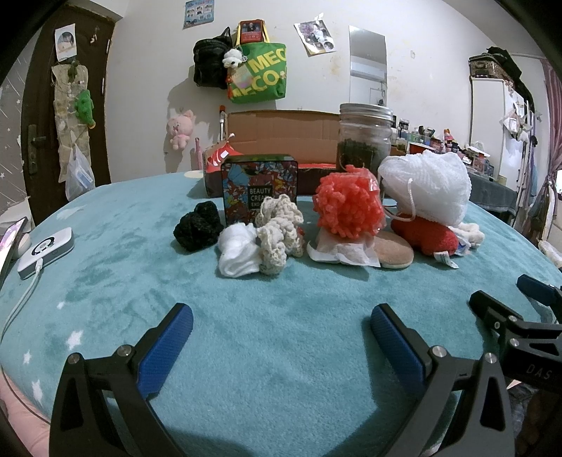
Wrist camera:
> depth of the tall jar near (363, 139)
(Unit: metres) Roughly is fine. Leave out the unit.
0.17
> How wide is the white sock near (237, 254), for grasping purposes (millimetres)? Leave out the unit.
27
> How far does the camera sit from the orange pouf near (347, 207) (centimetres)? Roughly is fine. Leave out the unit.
14
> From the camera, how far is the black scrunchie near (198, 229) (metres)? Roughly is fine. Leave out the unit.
0.15
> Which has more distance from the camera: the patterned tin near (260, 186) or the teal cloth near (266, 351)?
patterned tin
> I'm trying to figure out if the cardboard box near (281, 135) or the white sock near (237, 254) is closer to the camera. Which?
white sock
